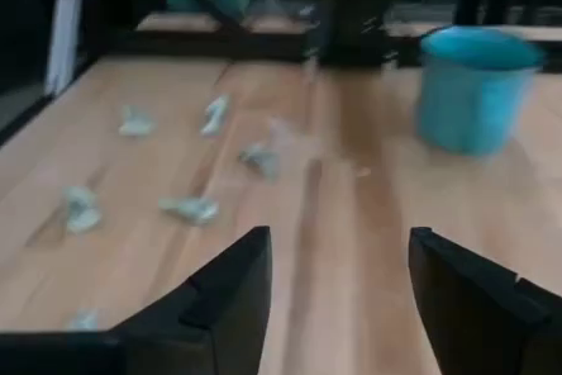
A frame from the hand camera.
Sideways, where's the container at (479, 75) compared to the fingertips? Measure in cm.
right: 13.9

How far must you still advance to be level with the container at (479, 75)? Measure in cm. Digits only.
26.7

